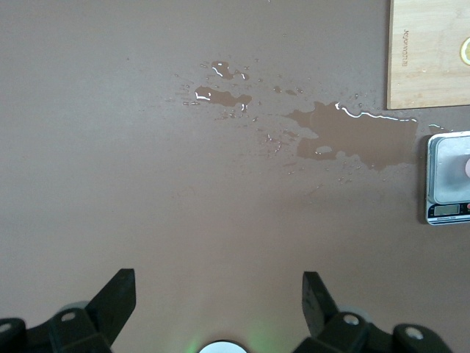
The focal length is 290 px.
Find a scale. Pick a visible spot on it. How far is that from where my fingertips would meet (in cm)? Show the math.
Where the fingertips would meet: at (219, 287), depth ≈ 16.4 cm
Scale: at (443, 173), depth ≈ 59.8 cm
Forward = object depth - fingertip depth = 59.8 - 16.4 = 43.4 cm
Right of the fingertips ≈ 44.8 cm
Down from the fingertips ≈ -7.6 cm
Total distance = sqrt(forward^2 + right^2 + down^2) = sqrt(43.4^2 + 44.8^2 + (-7.6)^2) = 62.8 cm
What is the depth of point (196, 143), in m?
0.630
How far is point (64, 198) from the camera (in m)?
0.656
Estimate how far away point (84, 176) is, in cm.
64.6
